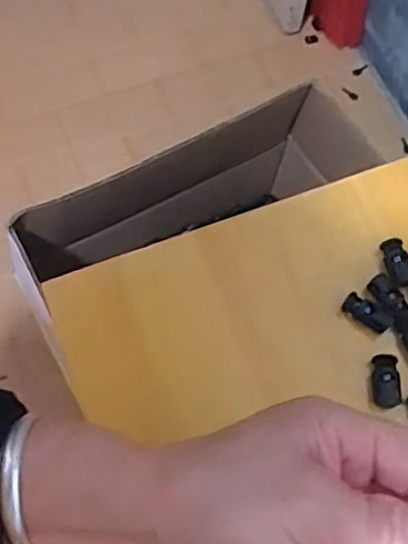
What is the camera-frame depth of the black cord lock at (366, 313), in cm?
37.5
